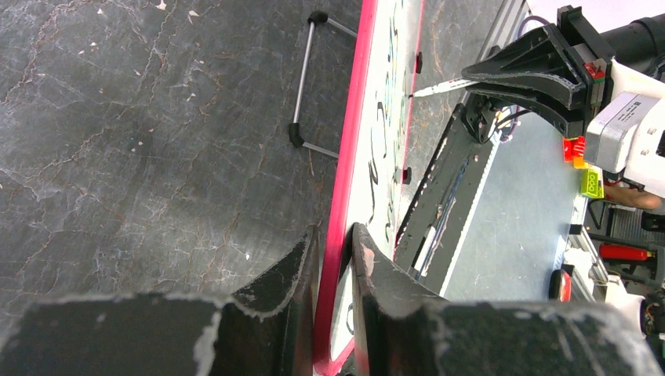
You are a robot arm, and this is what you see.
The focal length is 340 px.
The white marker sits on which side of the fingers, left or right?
right
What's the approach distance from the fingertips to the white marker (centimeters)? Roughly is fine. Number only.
23
